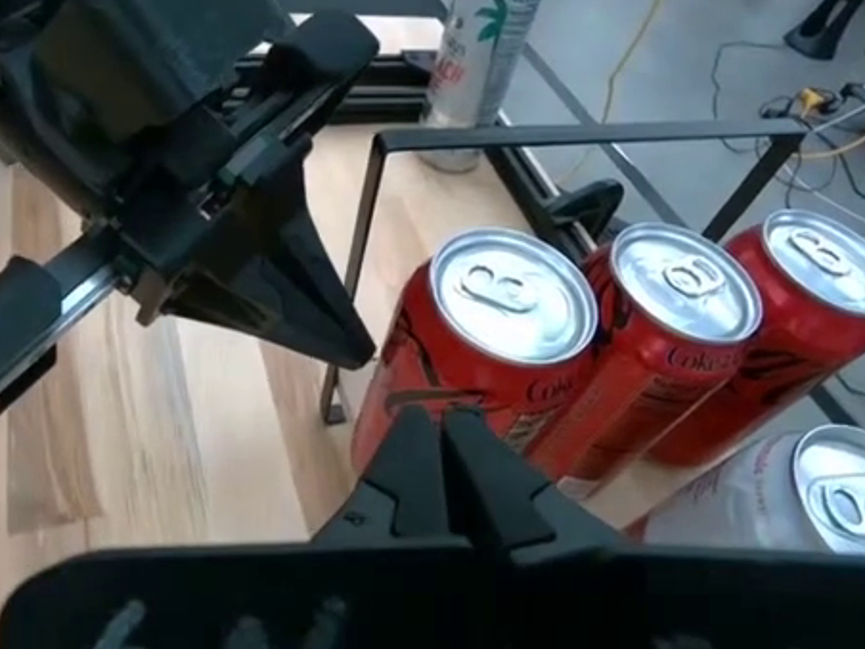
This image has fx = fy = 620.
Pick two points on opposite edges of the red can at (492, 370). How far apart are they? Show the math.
Real size: about 6.3 cm
Edges: (389, 334), (571, 398)
Apparent size = sqrt((571 - 389)^2 + (398 - 334)^2) = 193 px
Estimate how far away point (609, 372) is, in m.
0.217
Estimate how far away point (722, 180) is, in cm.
222.5
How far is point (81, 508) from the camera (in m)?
0.288
